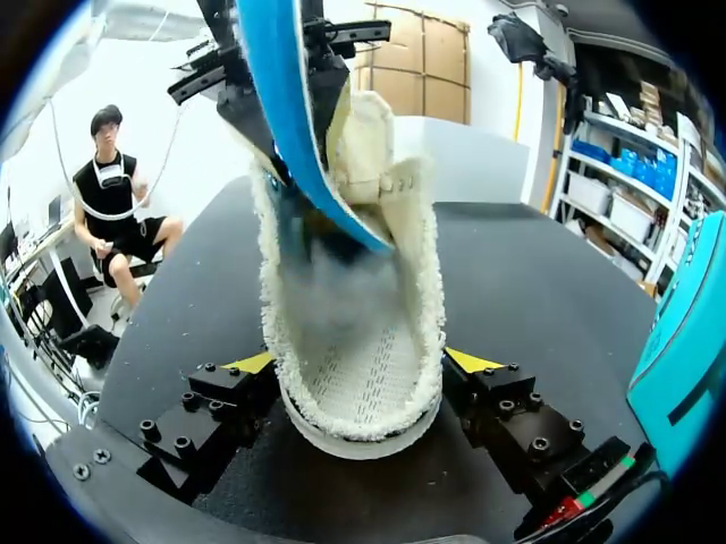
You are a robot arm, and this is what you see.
Could you check which is nearer to the camera, the spot at pixel (191, 144) or the shoe near (357, 375)?
=> shoe near (357, 375)
How far into the scene is the spot at pixel (387, 303), counting from the camera, in inches? Leave out the unit.
=> 4.7
What's the length of the vector from the spot at pixel (439, 83) to the shoe near (357, 375), in inches? Leave out the unit.
=> 68.1
Need to know the nearer one: the spot at pixel (374, 324) or the spot at pixel (556, 207).
=> spot at pixel (374, 324)
Which sits in front relative to the camera, the spot at pixel (439, 83) or the spot at pixel (463, 392)?
=> spot at pixel (463, 392)
What depth would a depth sensor at the camera report for the spot at pixel (179, 244), in inches? Leave out the unit.
=> 9.5
I need the actual distance from the spot at pixel (556, 207) to the spot at pixel (374, 324), not the on-screen one. In inches, please. Leave out the unit.
=> 98.2
What's the as-the-crow-flies distance from the spot at pixel (179, 244) to the spot at pixel (463, 392), in inches? Leave out the unit.
=> 13.0
